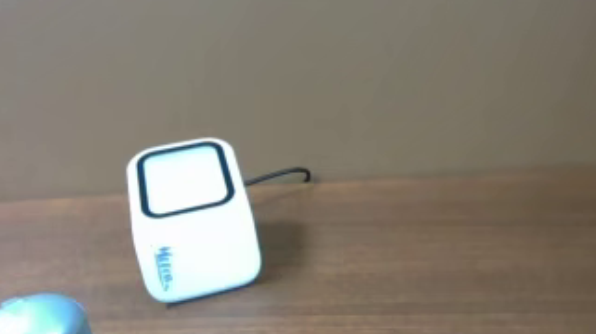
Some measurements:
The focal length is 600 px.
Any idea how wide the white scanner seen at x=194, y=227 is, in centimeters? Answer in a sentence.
In reality, the white scanner seen at x=194, y=227 is 8.7 centimeters wide.
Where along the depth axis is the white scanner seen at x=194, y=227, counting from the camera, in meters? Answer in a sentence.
The white scanner seen at x=194, y=227 is at a depth of 0.449 meters.
